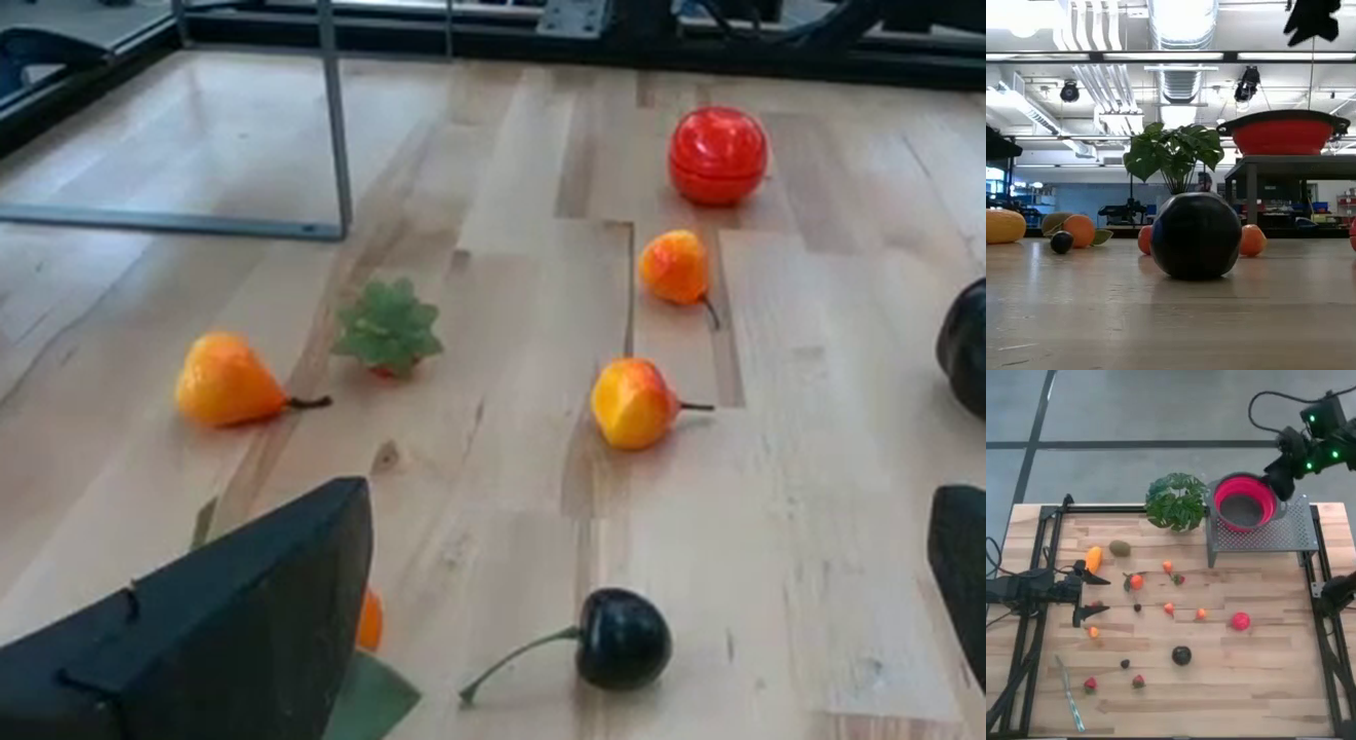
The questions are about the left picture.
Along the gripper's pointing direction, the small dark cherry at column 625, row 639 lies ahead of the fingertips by 8.2 centimeters.
